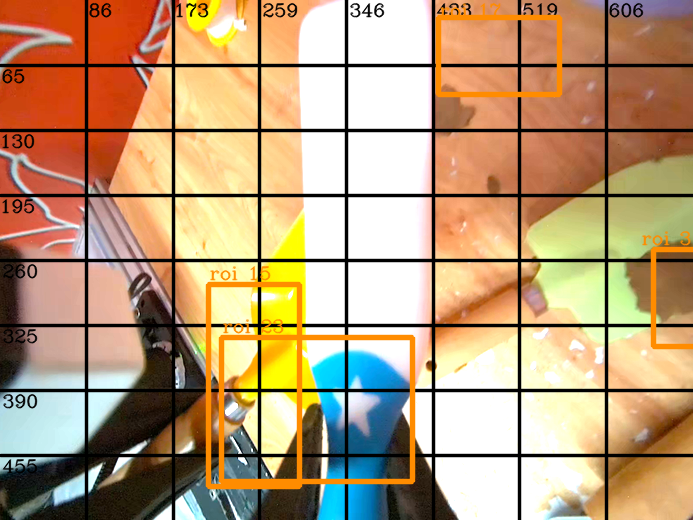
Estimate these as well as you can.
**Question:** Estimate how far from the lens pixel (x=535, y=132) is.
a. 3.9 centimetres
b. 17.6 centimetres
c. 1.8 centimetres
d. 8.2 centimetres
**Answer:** b. 17.6 centimetres

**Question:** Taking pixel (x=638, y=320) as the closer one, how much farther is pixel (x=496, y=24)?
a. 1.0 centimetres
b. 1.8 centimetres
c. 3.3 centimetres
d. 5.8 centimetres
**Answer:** c. 3.3 centimetres

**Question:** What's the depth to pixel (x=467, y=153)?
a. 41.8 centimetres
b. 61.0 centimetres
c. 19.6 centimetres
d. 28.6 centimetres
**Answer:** c. 19.6 centimetres

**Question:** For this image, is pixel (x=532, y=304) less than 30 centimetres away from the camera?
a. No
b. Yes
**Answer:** b. Yes

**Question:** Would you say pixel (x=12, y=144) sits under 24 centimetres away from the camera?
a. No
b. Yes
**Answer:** a. No

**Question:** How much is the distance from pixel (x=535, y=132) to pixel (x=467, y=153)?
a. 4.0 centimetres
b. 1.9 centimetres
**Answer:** a. 4.0 centimetres

